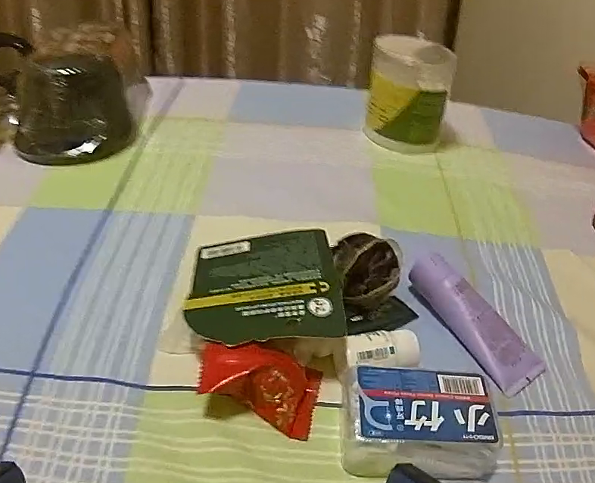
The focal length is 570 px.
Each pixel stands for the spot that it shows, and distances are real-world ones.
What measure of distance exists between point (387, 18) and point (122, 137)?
1145mm

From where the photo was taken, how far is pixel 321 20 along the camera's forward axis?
57.78 inches

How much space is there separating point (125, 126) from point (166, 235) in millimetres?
154

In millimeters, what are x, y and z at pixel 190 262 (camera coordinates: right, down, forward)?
(-76, 14, 396)

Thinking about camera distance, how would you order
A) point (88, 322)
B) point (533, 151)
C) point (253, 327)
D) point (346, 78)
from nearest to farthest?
point (253, 327) < point (88, 322) < point (533, 151) < point (346, 78)

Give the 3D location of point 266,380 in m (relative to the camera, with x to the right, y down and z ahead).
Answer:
(-0.016, 0.072, 0.290)

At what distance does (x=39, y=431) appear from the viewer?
272 mm

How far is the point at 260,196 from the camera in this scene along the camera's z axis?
47.1 cm

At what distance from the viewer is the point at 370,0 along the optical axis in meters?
1.418

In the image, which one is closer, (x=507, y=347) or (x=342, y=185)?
(x=507, y=347)

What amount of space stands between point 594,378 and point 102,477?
32.0 centimetres

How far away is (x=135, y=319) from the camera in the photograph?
1.138 ft

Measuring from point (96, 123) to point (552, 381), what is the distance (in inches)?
16.80

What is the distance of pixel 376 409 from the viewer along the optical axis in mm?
277

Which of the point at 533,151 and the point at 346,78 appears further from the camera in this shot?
the point at 346,78

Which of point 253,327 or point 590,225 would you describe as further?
point 590,225

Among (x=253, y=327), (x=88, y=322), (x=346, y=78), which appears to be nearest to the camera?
(x=253, y=327)

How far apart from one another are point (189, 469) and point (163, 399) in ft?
0.159

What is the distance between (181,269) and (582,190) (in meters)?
0.427

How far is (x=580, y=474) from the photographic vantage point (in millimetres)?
284

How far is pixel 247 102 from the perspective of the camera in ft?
2.021

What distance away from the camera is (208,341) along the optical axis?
11.99 inches

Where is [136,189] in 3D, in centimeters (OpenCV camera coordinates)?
(-13.5, -4.6, 46.5)
